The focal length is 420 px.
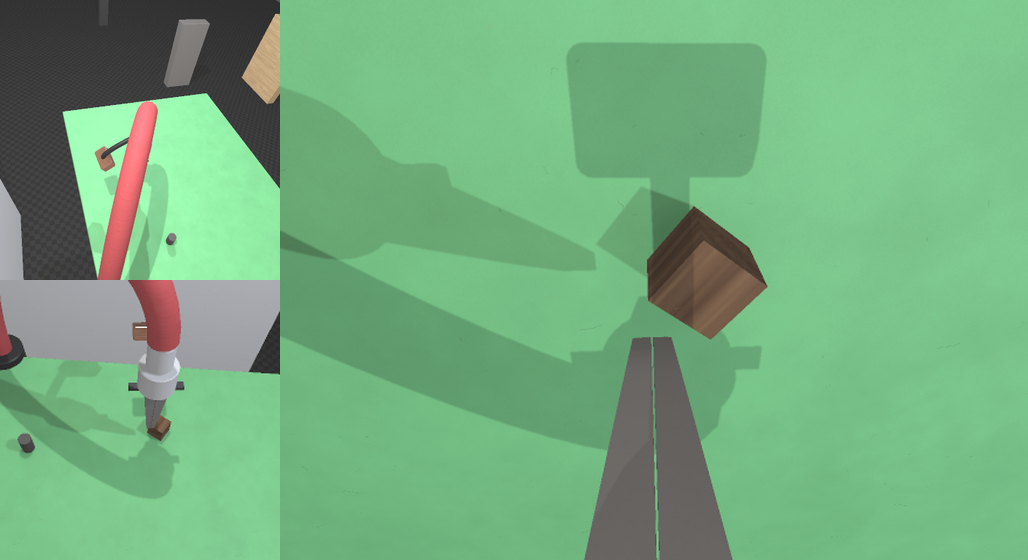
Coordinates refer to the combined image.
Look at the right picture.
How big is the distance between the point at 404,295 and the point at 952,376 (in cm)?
28.3

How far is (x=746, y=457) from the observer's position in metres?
0.263

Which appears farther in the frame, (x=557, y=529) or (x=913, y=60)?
(x=557, y=529)

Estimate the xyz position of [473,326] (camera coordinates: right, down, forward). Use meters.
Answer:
(-0.087, 0.022, 0.205)

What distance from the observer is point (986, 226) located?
0.184m

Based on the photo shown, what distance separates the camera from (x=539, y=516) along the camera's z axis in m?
0.291

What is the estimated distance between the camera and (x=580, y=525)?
0.980ft

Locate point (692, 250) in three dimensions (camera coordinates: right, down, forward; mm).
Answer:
(14, -11, 152)

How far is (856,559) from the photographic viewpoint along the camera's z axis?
33.4 cm

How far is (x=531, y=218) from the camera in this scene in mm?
177

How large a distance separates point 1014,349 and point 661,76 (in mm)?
227

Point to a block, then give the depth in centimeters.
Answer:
[703,274], 15.6 centimeters

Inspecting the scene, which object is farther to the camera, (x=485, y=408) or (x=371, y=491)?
(x=371, y=491)

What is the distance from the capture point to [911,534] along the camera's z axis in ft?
1.039

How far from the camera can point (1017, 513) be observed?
0.305 m

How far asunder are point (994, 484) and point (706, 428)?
20.8 centimetres

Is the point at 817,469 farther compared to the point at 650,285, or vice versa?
the point at 817,469

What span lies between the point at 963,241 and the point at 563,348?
0.628ft
